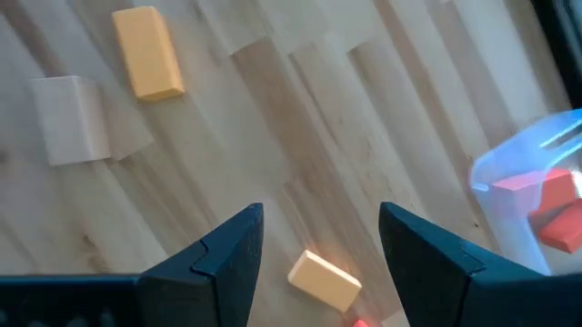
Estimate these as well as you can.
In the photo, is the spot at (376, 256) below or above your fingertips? below
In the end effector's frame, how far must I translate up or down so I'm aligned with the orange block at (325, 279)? 13.3 centimeters down
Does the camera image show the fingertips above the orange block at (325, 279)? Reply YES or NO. YES
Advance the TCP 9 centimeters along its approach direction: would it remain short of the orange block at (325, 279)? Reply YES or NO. YES
